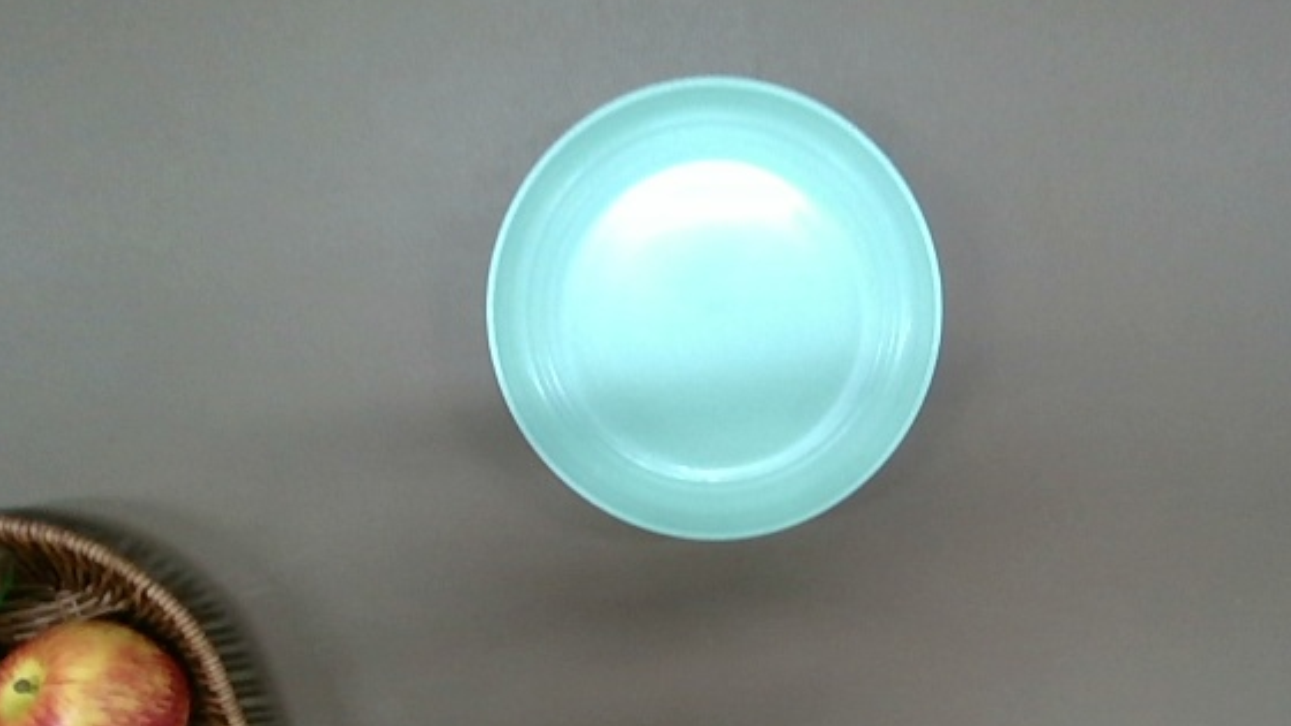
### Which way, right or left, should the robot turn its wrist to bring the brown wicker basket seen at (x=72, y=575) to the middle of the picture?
left

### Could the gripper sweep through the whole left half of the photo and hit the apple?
yes

